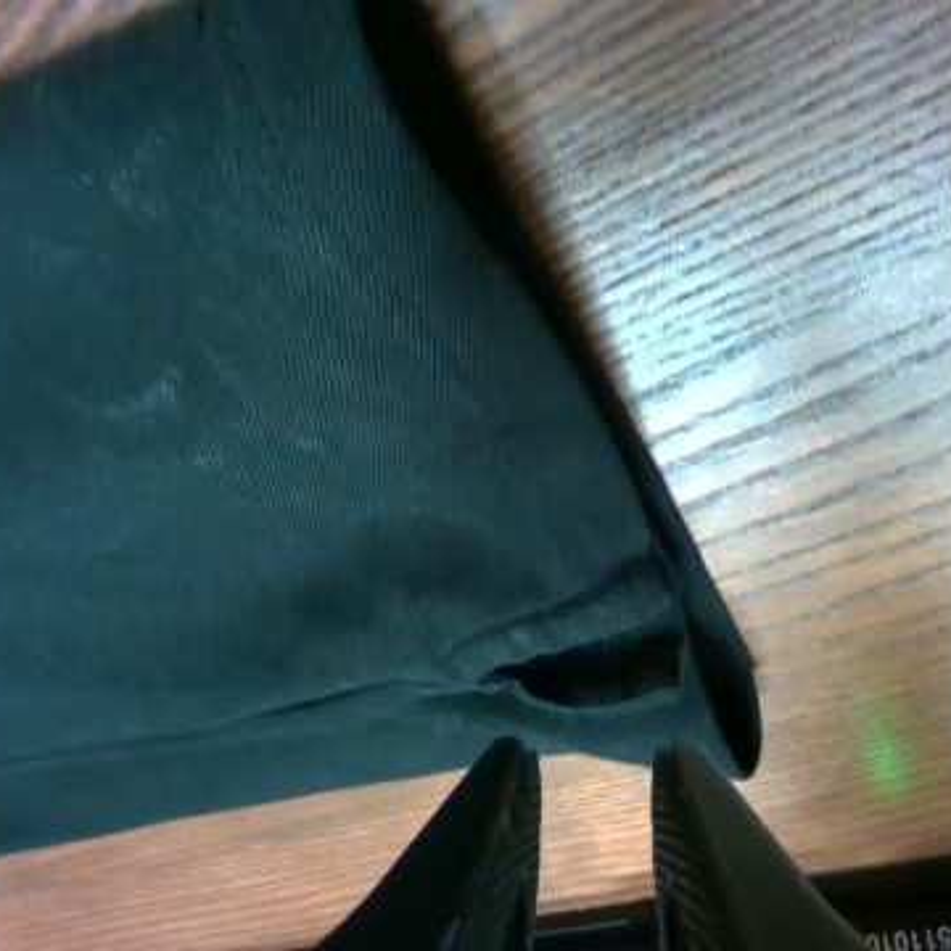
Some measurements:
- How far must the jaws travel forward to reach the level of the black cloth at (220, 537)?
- Roughly 6.4 cm ahead of the tips.
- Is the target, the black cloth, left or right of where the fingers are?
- Looks like left.
